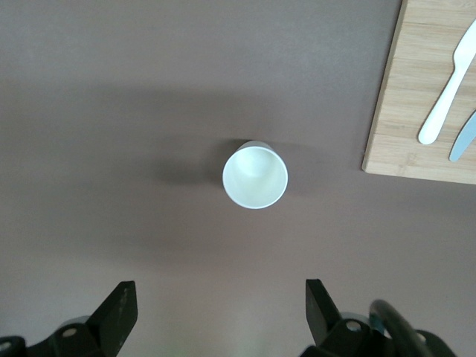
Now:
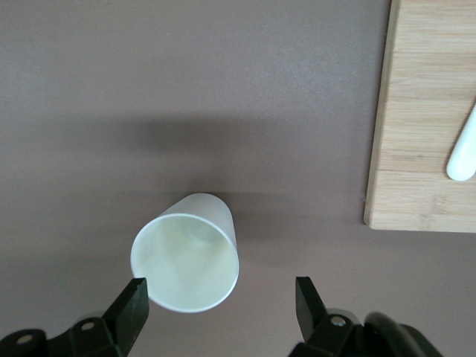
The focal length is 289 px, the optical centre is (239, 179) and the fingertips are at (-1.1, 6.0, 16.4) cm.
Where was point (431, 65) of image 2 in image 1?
[416, 67]
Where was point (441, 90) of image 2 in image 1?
[421, 84]
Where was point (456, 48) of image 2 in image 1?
[433, 58]
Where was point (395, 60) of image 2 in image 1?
[394, 63]
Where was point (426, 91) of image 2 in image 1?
[411, 84]
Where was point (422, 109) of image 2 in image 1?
[407, 96]
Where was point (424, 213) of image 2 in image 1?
[401, 164]
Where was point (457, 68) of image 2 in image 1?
[432, 71]
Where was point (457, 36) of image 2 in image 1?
[434, 51]
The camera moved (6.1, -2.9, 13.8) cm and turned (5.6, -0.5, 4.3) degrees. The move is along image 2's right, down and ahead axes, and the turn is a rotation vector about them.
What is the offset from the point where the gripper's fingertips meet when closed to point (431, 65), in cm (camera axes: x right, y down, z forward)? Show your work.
Match in image 1: (416, 67)
Lens distortion: small
Corrected for the turn = (416, 67) rotated by (-5.6, 0.5, -4.3) degrees = (406, 85)
Shift in x = 406 - 431 = -25 px
Pixels from centre = 406 - 239 = 167 px
Depth = (focal length · move right - pixels from centre · move ahead) / shift = (289 · 6.1 - 167 · 13.8) / (-25) = (1762.9 - 2304.6) / (-25) = -541.7 / (-25) = 21.7 cm
Right of the camera ≈ 14.7 cm
Down from the camera ≈ -8.7 cm
From the fingertips = (right, down, depth) - fingertips = (14.7, -8.7, 21.7) - (-1.1, 6.0, 16.4) = (15.8, -14.7, 5.3) cm
Is that point where the fingertips would close? no
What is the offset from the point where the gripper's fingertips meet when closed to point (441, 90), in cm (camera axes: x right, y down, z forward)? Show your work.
Match in image 1: (421, 84)
Lens distortion: small
Corrected for the turn = (421, 84) rotated by (-5.6, 0.5, -4.3) degrees = (413, 101)
Shift in x = 413 - 441 = -28 px
Pixels from centre = 413 - 239 = 174 px
Depth = (focal length · move right - pixels from centre · move ahead) / shift = (289 · 6.1 - 174 · 13.8) / (-28) = (1762.9 - 2401.2) / (-28) = -638.3 / (-28) = 22.8 cm
Right of the camera ≈ 16.1 cm
Down from the camera ≈ -7.2 cm
From the fingertips = (right, down, depth) - fingertips = (16.1, -7.2, 22.8) - (-1.1, 6.0, 16.4) = (17.2, -13.2, 6.4) cm
Is that point where the fingertips would close? no
